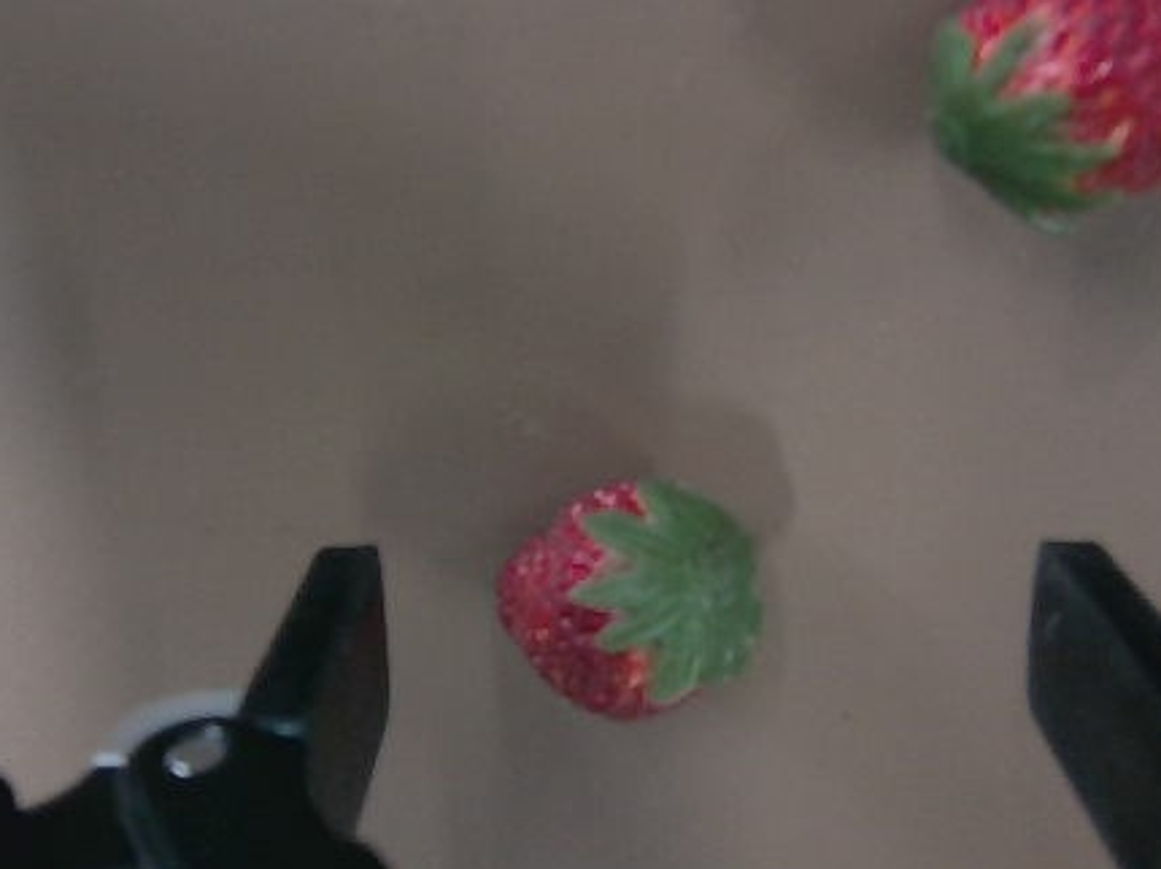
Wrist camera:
Q1. Width of the bumpy strawberry @ [627, 603] please.
A1. To grasp the bumpy strawberry @ [627, 603], the gripper must open about 3.4 cm.

Q2. Could you estimate how far the bumpy strawberry @ [627, 603] is from the camera?
A2. The range from the camera to the bumpy strawberry @ [627, 603] is 16.0 cm.

